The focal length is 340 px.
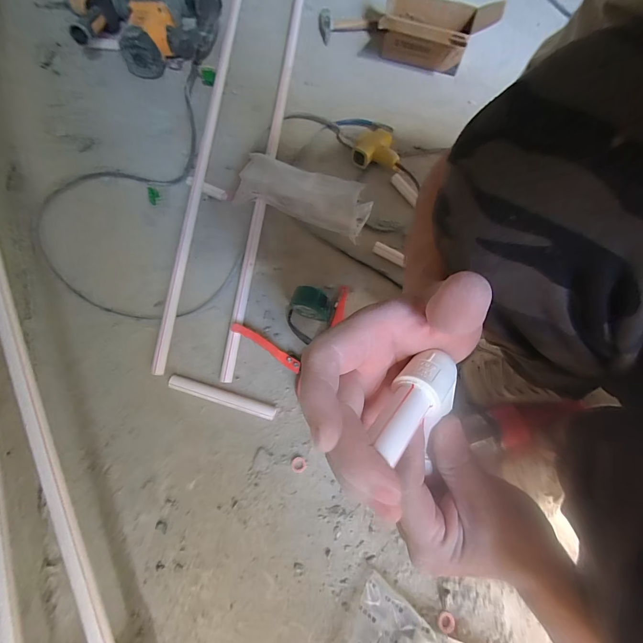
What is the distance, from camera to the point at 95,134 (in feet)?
2.396

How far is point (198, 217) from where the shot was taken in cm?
64.6

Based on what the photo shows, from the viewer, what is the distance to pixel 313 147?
71.6 cm

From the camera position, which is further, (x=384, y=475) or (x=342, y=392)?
(x=342, y=392)

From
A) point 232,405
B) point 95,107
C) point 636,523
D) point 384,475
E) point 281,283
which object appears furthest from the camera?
point 95,107

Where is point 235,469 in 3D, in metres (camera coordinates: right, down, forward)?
(-0.128, 0.220, 0.505)

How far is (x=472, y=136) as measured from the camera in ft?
0.576

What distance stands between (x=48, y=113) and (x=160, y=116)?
0.224m

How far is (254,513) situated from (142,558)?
0.515 ft

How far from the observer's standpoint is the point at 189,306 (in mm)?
584

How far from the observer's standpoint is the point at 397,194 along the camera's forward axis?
0.671 meters

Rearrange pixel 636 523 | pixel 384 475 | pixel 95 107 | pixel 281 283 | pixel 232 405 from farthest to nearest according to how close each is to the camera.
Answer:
pixel 95 107
pixel 281 283
pixel 232 405
pixel 636 523
pixel 384 475

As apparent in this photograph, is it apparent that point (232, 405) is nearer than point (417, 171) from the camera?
Yes

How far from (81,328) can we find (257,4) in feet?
2.972

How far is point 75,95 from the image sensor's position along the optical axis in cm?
76.4

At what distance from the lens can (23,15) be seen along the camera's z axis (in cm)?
80.8

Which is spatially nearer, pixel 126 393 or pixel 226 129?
pixel 126 393

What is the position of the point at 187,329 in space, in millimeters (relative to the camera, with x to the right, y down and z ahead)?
(-225, 13, 573)

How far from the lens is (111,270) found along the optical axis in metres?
0.617

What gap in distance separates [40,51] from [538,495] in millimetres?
1308

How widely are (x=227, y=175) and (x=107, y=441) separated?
0.533 m

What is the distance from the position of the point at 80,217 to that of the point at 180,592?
640mm

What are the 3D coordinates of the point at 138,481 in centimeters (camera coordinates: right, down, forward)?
(-26.2, 22.9, 48.9)
